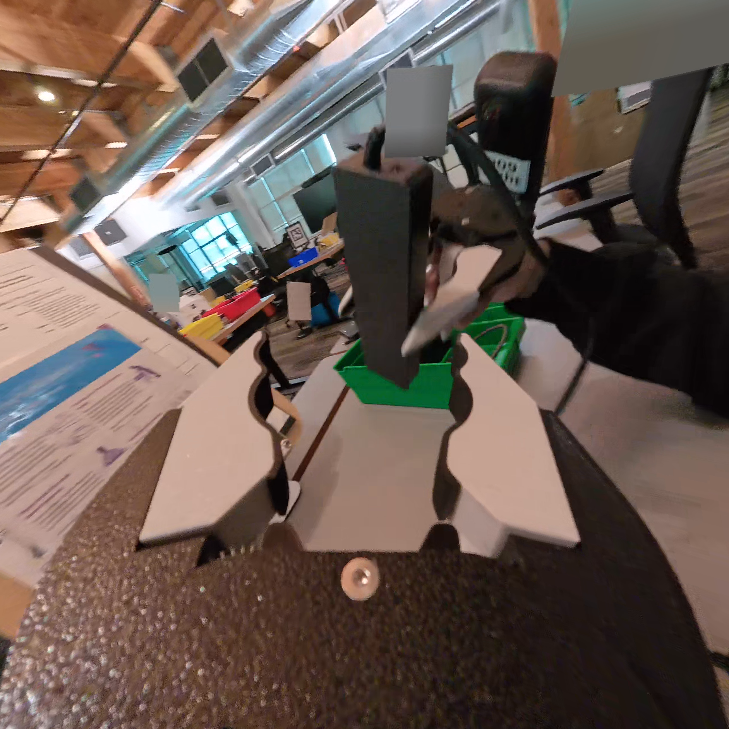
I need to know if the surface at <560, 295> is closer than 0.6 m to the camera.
Yes.

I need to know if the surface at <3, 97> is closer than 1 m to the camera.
No.

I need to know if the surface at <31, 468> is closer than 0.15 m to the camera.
No.

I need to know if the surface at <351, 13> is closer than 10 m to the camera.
Yes.

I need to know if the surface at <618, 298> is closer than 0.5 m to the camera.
Yes.

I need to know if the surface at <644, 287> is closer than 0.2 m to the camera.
No.

